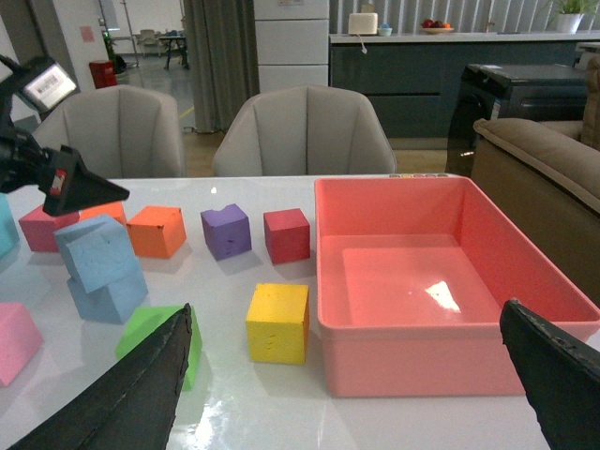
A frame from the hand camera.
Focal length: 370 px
the pink bin seen at 422,356 lateral displacement	right by 10 centimeters
the pink bin seen at 422,356 observed depth	33 centimeters
